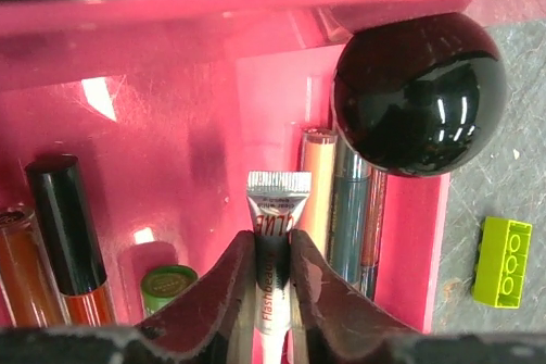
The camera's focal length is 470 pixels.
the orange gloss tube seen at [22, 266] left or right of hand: Left
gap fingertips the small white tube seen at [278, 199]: 1.2 inches
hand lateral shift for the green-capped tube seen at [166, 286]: Left: 1.3 inches
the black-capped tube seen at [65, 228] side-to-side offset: Left: 2.2 inches
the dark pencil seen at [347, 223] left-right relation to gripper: Right
